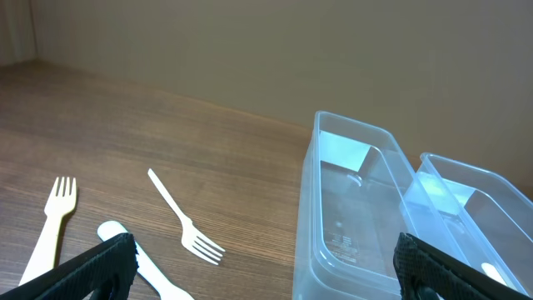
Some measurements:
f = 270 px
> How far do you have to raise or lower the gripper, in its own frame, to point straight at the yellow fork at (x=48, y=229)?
down: 0.110 meters
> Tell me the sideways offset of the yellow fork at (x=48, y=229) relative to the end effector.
left: 0.211 meters
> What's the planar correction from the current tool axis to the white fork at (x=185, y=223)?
left: 0.094 meters, down: 0.140 meters
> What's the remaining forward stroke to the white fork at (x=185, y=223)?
approx. 0.171 meters
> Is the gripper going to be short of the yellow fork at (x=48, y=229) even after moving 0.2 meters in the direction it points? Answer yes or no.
no
